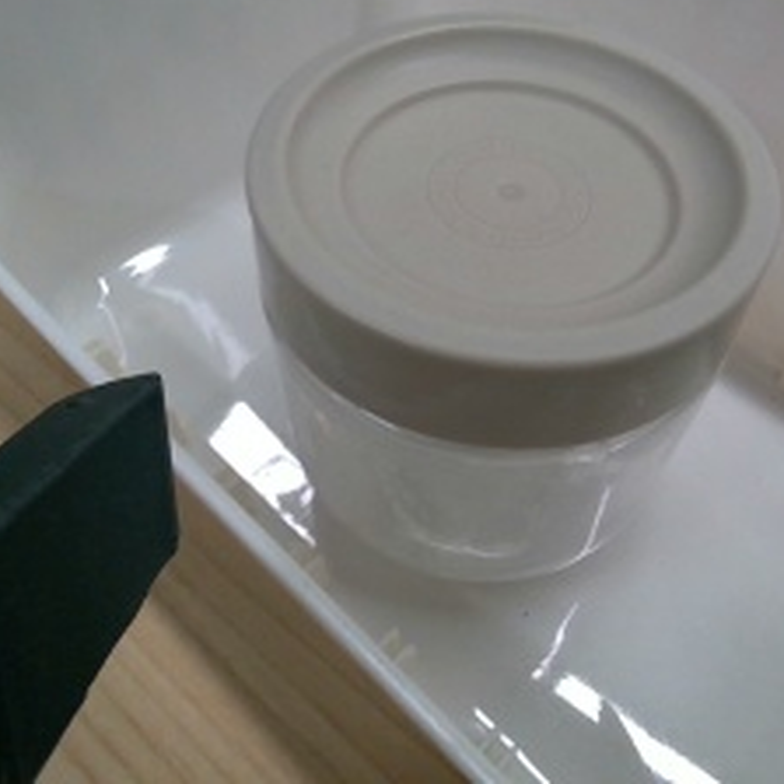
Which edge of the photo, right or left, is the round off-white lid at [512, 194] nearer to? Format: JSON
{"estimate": "right"}

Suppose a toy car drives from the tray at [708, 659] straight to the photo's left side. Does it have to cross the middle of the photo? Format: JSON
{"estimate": "yes"}

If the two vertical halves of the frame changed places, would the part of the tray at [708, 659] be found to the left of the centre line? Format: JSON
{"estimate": "yes"}

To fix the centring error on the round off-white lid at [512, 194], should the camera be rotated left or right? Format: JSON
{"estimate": "right"}

